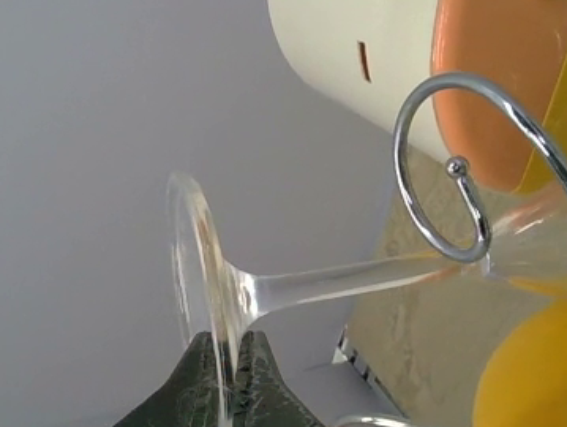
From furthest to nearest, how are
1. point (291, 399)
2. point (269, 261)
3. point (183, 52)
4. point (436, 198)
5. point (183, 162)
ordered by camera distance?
1. point (269, 261)
2. point (436, 198)
3. point (183, 162)
4. point (183, 52)
5. point (291, 399)

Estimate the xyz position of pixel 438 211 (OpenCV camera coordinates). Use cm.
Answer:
(15.5, -0.2, 62.2)

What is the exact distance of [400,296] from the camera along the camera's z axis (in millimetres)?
685

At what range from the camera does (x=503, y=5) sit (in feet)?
0.886

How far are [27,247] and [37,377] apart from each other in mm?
157

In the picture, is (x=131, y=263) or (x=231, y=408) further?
(x=131, y=263)

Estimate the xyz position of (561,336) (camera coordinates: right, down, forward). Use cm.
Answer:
(11.0, 4.8, 24.3)

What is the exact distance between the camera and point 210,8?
0.487m

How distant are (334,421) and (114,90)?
46.9 cm

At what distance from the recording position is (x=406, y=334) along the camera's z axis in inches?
26.76

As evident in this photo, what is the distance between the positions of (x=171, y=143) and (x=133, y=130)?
37 millimetres

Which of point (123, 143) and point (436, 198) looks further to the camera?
point (436, 198)

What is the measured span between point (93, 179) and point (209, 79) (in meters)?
0.128

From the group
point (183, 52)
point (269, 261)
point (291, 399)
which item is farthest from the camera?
point (269, 261)

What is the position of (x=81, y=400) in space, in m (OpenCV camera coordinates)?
(-0.217, 0.201, 0.643)

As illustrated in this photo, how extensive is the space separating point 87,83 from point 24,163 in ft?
0.270

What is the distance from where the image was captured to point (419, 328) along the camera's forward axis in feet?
2.168

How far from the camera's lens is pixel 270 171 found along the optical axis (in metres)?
0.600

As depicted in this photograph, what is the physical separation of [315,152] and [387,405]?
1.096 ft

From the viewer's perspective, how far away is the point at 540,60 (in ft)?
0.961

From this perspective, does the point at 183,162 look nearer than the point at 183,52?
No

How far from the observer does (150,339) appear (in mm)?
644

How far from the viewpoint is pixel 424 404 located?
0.665 metres
